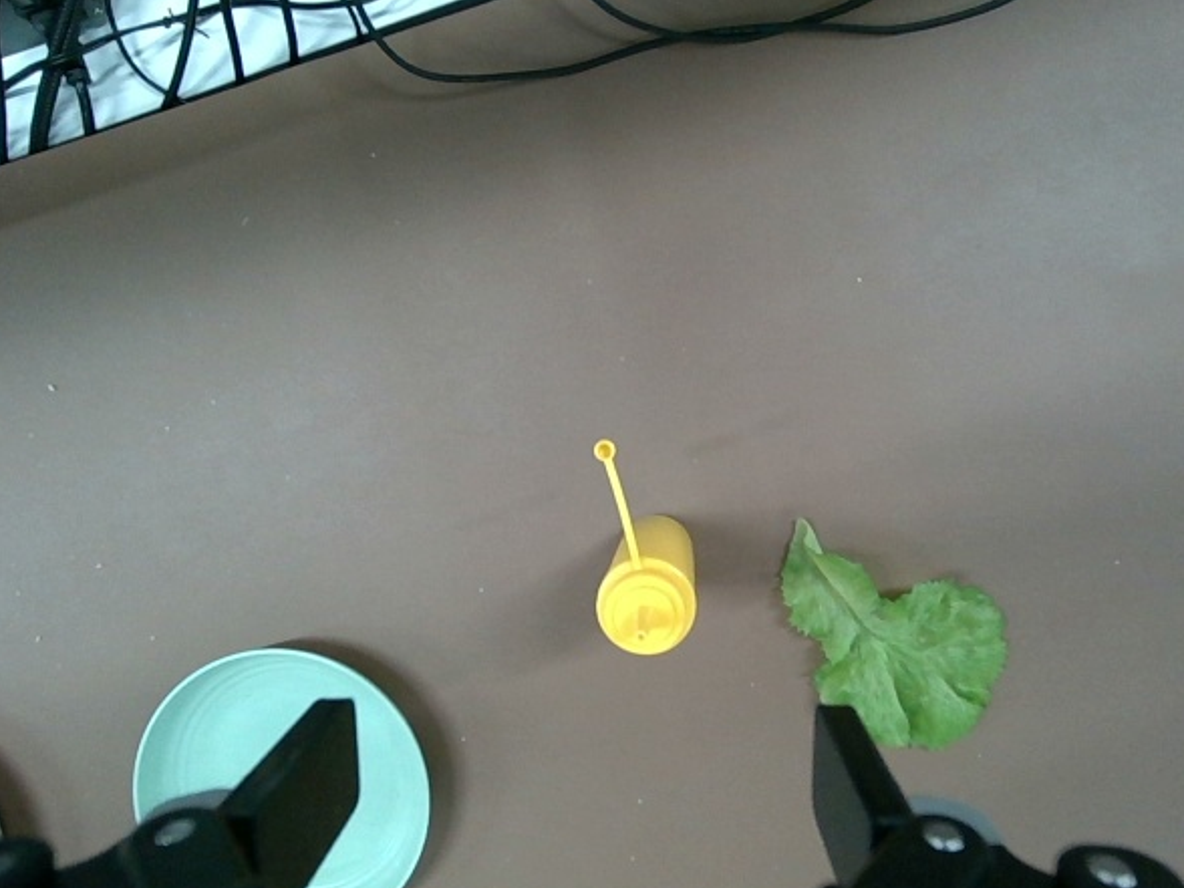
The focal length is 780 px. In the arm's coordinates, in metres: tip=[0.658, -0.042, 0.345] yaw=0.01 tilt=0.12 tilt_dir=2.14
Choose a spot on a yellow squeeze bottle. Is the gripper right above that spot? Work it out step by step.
Yellow squeeze bottle: pixel (645, 593)
Going straight down, the gripper lands at: (647, 555)
Gap right in the image ≈ 0.000 m
Gap up in the image ≈ -0.013 m
Image right, in the arm's axes = (cos(yaw), sin(yaw)) = (cos(0.01), sin(0.01)) = (1.000, 0.010)
Image up, in the arm's axes = (-sin(yaw), cos(yaw)) = (-0.010, 1.000)
Move = gap right × image right + gap up × image up = 0.000 × (1.000, 0.010) + (-0.013) × (-0.010, 1.000) = (0.000, -0.013) m
Goal = tip + move = (0.658, -0.042) + (0.000, -0.013) = (0.658, -0.055) m
Distance to move = √(0.000² + (-0.013)²) = 0.013 m
Lined up (within 0.02 m)? 0.013 < 0.02, so yes
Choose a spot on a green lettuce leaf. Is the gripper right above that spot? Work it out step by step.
Green lettuce leaf: pixel (901, 649)
Going straight down, the gripper lands at: (647, 555)
Gap right in the image ≈ 0.153 m
Gap up in the image ≈ -0.080 m
Image right, in the arm's axes = (cos(yaw), sin(yaw)) = (cos(0.01), sin(0.01)) = (1.000, 0.010)
Image up, in the arm's axes = (-sin(yaw), cos(yaw)) = (-0.010, 1.000)
Move = gap right × image right + gap up × image up = 0.153 × (1.000, 0.010) + (-0.080) × (-0.010, 1.000) = (0.154, -0.078) m
Goal = tip + move = (0.658, -0.042) + (0.154, -0.078) = (0.812, -0.120) m
Distance to move = √(0.154² + (-0.078)²) = 0.173 m
Lined up (within 0.02 m)? 0.173 ≥ 0.02, so no
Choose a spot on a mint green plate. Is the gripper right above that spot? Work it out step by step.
Mint green plate: pixel (385, 810)
Going straight down, the gripper lands at: (647, 555)
Gap right in the image ≈ -0.186 m
Gap up in the image ≈ -0.194 m
Image right, in the arm's axes = (cos(yaw), sin(yaw)) = (cos(0.01), sin(0.01)) = (1.000, 0.010)
Image up, in the arm's axes = (-sin(yaw), cos(yaw)) = (-0.010, 1.000)
Move = gap right × image right + gap up × image up = -0.186 × (1.000, 0.010) + (-0.194) × (-0.010, 1.000) = (-0.184, -0.196) m
Goal = tip + move = (0.658, -0.042) + (-0.184, -0.196) = (0.474, -0.238) m
Distance to move = √((-0.184)² + (-0.196)²) = 0.269 m
Lined up (within 0.02 m)? 0.269 ≥ 0.02, so no
